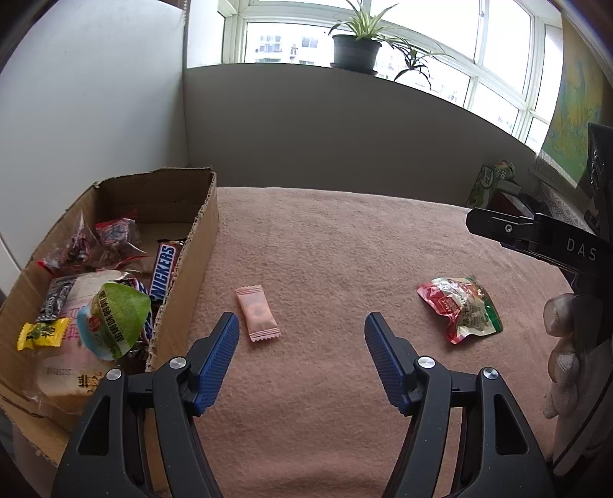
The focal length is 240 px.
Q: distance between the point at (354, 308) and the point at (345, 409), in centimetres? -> 8 cm
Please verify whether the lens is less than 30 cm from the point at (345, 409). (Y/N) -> Y
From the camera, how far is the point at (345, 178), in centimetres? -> 75 cm
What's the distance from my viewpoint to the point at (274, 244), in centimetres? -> 23 cm
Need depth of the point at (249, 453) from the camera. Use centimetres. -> 10 cm
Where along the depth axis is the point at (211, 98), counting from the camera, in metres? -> 0.53 m
